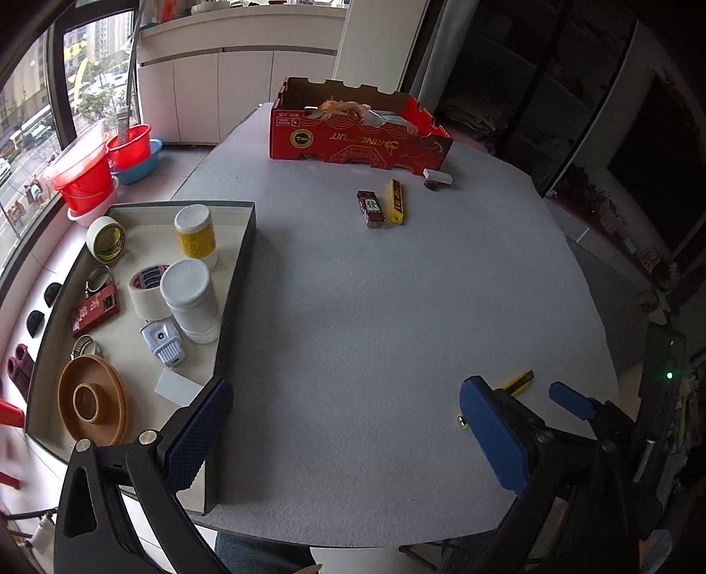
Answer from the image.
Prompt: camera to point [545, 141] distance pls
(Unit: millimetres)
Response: 1089

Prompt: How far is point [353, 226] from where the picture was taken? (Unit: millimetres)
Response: 324

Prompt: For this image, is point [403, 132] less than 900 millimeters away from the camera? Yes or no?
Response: Yes.

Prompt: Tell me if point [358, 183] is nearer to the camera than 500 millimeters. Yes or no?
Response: Yes.

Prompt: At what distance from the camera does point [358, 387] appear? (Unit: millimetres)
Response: 224

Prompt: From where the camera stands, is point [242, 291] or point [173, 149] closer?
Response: point [242, 291]

